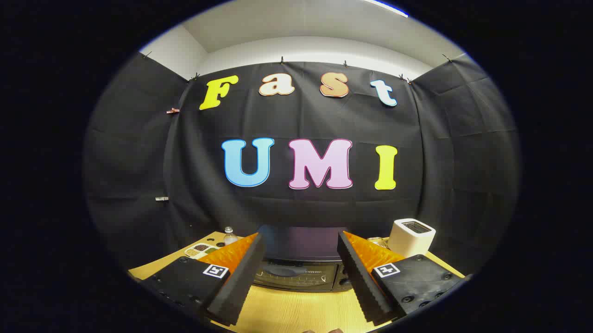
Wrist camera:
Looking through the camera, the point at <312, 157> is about 82.8cm away.
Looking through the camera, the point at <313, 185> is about 82.0cm away.
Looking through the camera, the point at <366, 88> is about 85.5cm away.
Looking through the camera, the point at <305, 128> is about 83.5cm away.
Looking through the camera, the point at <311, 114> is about 83.8cm away.
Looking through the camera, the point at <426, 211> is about 77.3cm away.
